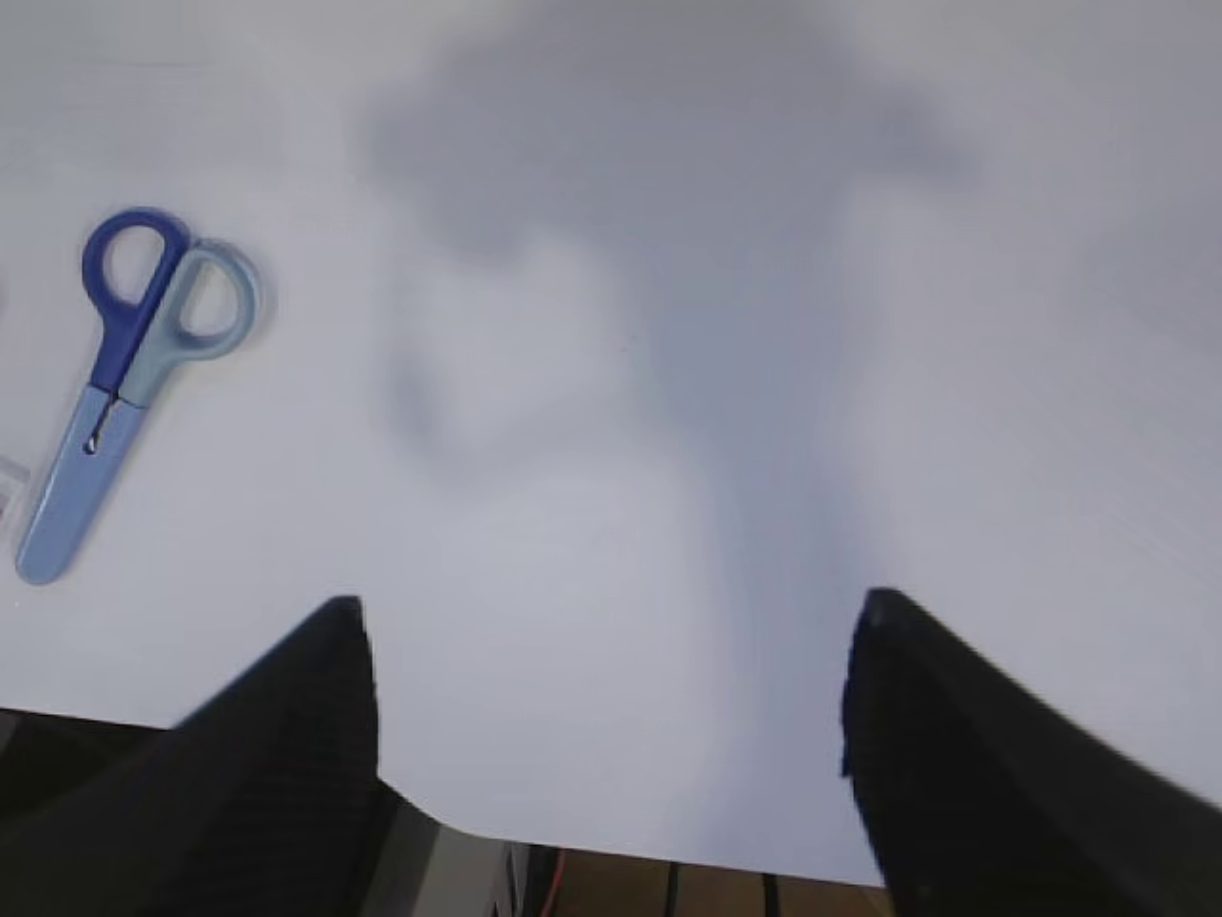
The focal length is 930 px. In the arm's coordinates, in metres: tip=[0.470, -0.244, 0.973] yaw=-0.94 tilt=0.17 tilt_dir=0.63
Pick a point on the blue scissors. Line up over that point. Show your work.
Blue scissors: at (125, 373)
Going straight down, the gripper lands at: (593, 361)
Error right in the image ≈ -0.142 m
Error up in the image ≈ -0.003 m
Image right, in the arm's axes = (cos(yaw), sin(yaw)) = (cos(-0.94), sin(-0.94)) = (0.590, -0.808)
Image up, in the arm's axes = (-sin(yaw), cos(yaw)) = (0.808, 0.590)
Move = error right × image right + error up × image up = -0.142 × (0.590, -0.808) + (-0.003) × (0.808, 0.590) = (-0.086, 0.113) m
Target = tip + move = (0.470, -0.244) + (-0.086, 0.113) = (0.384, -0.131) m
Distance to move = √((-0.086)² + 0.113²) = 0.142 m
Already lined up (within 0.02 m)? 0.142 ≥ 0.02, so no
